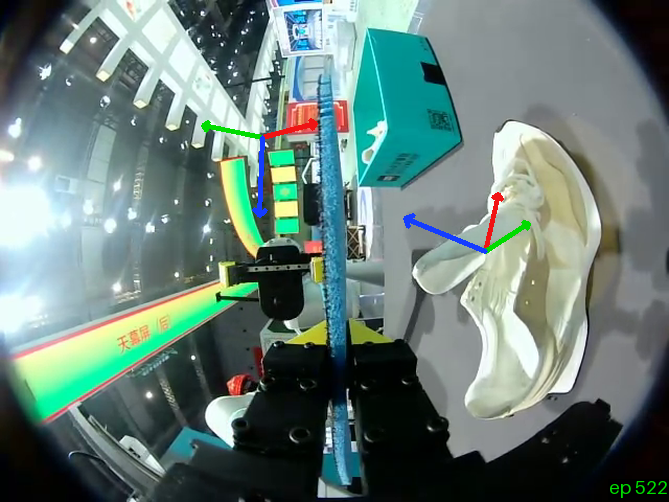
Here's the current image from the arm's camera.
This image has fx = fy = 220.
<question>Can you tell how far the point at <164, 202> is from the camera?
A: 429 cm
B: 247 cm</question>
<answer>A: 429 cm</answer>
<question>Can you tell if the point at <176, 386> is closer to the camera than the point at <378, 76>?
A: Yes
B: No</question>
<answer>B: No</answer>
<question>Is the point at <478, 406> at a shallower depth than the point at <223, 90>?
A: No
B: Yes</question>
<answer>B: Yes</answer>
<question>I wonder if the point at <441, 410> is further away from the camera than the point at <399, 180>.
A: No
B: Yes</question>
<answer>A: No</answer>
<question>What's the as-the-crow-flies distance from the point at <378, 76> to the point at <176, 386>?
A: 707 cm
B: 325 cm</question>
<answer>A: 707 cm</answer>
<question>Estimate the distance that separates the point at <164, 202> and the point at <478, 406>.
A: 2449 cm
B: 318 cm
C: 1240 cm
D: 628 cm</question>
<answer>D: 628 cm</answer>
